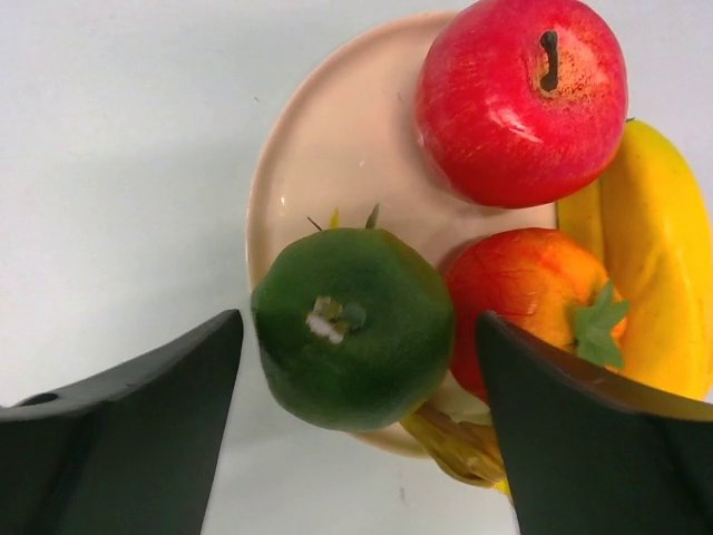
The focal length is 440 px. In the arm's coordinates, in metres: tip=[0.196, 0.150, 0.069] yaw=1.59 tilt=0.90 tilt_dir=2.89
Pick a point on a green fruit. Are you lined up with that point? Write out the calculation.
Green fruit: at (368, 347)
Spot straight below the gripper: (355, 317)
Gap right in the image ≈ -0.001 m
Gap up in the image ≈ -0.007 m
Image right, in the arm's axes = (cos(yaw), sin(yaw)) = (cos(1.59), sin(1.59)) = (-0.019, 1.000)
Image up, in the arm's axes = (-sin(yaw), cos(yaw)) = (-1.000, -0.019)
Move = gap right × image right + gap up × image up = -0.001 × (-0.019, 1.000) + (-0.007) × (-1.000, -0.019) = (0.007, -0.001) m
Goal = tip + move = (0.196, 0.150) + (0.007, -0.001) = (0.203, 0.149) m
Distance to move = √(0.007² + (-0.001)²) = 0.007 m
Lined up (within 0.02 m)? 0.007 < 0.02, so yes
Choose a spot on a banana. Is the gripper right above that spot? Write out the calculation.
Banana: at (657, 256)
Spot straight below the gripper: (355, 317)
Gap right in the image ≈ 0.125 m
Gap up in the image ≈ 0.020 m
Image right, in the arm's axes = (cos(yaw), sin(yaw)) = (cos(1.59), sin(1.59)) = (-0.019, 1.000)
Image up, in the arm's axes = (-sin(yaw), cos(yaw)) = (-1.000, -0.019)
Move = gap right × image right + gap up × image up = 0.125 × (-0.019, 1.000) + 0.020 × (-1.000, -0.019) = (-0.022, 0.125) m
Goal = tip + move = (0.196, 0.150) + (-0.022, 0.125) = (0.174, 0.275) m
Distance to move = √((-0.022)² + 0.125²) = 0.127 m
Lined up (within 0.02 m)? 0.127 ≥ 0.02, so no
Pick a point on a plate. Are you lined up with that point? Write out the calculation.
Plate: at (324, 146)
Spot straight below the gripper: (355, 317)
Gap right in the image ≈ 0.004 m
Gap up in the image ≈ 0.071 m
Image right, in the arm's axes = (cos(yaw), sin(yaw)) = (cos(1.59), sin(1.59)) = (-0.019, 1.000)
Image up, in the arm's axes = (-sin(yaw), cos(yaw)) = (-1.000, -0.019)
Move = gap right × image right + gap up × image up = 0.004 × (-0.019, 1.000) + 0.071 × (-1.000, -0.019) = (-0.071, 0.003) m
Goal = tip + move = (0.196, 0.150) + (-0.071, 0.003) = (0.125, 0.153) m
Distance to move = √((-0.071)² + 0.003²) = 0.071 m
Lined up (within 0.02 m)? 0.071 ≥ 0.02, so no
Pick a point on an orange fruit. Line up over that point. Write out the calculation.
Orange fruit: at (524, 294)
Spot straight below the gripper: (355, 317)
Gap right in the image ≈ 0.064 m
Gap up in the image ≈ 0.006 m
Image right, in the arm's axes = (cos(yaw), sin(yaw)) = (cos(1.59), sin(1.59)) = (-0.019, 1.000)
Image up, in the arm's axes = (-sin(yaw), cos(yaw)) = (-1.000, -0.019)
Move = gap right × image right + gap up × image up = 0.064 × (-0.019, 1.000) + 0.006 × (-1.000, -0.019) = (-0.007, 0.064) m
Goal = tip + move = (0.196, 0.150) + (-0.007, 0.064) = (0.189, 0.214) m
Distance to move = √((-0.007)² + 0.064²) = 0.064 m
Lined up before moving (within 0.02 m)? 0.064 ≥ 0.02, so no
